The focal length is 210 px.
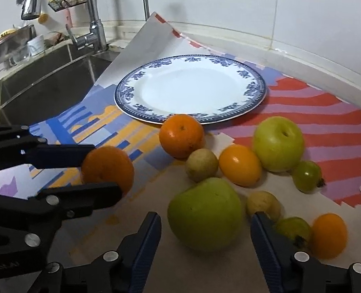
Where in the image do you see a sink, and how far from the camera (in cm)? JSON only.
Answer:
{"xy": [47, 86], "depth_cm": 49.3}

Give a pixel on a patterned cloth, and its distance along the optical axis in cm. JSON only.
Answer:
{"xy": [321, 117], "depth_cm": 23.9}

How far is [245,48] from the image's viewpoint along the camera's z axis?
34.1cm

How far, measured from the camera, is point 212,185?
0.125 m

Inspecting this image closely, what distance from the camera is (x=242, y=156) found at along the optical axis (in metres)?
0.163

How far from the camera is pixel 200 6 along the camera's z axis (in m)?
0.365

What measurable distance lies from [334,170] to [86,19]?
1031mm

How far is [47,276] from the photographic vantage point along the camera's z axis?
5.5cm

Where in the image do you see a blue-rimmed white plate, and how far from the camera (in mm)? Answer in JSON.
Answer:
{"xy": [191, 93], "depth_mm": 290}

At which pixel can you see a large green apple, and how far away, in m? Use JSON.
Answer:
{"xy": [205, 213], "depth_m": 0.115}

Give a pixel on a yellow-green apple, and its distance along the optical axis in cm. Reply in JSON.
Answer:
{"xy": [278, 143], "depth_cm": 15.5}

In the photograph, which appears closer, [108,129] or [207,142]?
[207,142]

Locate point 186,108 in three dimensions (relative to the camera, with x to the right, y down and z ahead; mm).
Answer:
(7, -48, 263)

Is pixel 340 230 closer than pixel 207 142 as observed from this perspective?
Yes

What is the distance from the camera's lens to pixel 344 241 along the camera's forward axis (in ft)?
0.336

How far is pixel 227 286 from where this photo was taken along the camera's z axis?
4.60 inches

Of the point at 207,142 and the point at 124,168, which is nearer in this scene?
the point at 124,168

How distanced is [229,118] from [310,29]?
0.214m

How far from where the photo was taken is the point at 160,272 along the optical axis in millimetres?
129

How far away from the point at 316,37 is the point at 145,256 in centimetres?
35.5

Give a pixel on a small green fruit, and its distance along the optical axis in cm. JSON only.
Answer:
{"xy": [293, 229], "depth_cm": 11.7}

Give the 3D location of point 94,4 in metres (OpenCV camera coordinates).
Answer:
(-0.263, -0.412, 0.471)

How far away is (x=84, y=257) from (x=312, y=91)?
362 mm
